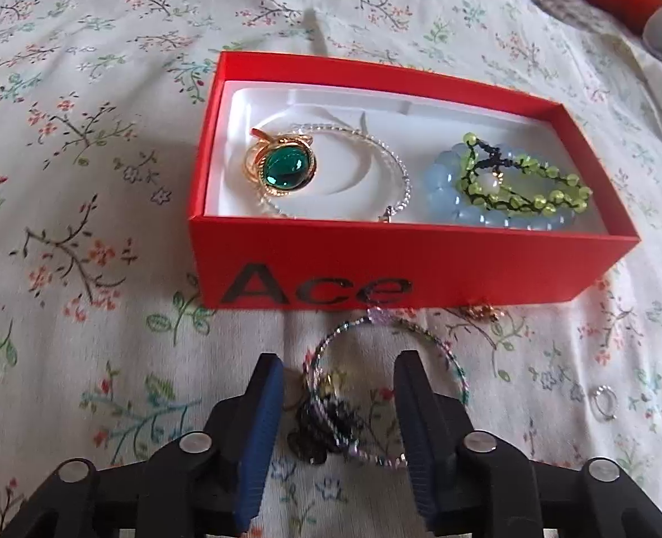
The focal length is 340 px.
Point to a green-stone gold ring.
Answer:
(281, 166)

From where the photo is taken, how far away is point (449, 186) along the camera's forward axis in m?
0.155

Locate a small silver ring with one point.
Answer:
(603, 400)

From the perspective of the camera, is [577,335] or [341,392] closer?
[341,392]

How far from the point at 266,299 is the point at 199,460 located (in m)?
0.086

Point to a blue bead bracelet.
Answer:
(439, 189)

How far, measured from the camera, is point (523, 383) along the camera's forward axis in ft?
0.523

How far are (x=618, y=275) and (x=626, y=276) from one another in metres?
0.013

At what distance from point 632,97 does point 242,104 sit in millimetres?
494

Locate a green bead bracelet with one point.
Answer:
[526,189]

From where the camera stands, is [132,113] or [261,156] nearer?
[261,156]

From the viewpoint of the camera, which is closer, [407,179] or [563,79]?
[407,179]

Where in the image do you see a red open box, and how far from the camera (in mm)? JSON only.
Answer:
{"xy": [414, 262], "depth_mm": 137}

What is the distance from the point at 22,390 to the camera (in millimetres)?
118

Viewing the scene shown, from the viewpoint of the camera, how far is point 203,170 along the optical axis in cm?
12.4

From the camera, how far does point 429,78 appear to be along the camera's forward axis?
0.173 metres

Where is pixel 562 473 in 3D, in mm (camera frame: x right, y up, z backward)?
(47, -43, -67)

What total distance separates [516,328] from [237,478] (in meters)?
0.147

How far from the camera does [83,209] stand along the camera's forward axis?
15.9 cm

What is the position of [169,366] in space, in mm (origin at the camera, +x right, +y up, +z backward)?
(-60, -36, -140)

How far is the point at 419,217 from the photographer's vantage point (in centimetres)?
15.0

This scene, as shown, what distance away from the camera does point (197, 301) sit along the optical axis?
15.7 cm

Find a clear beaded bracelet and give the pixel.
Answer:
(387,157)
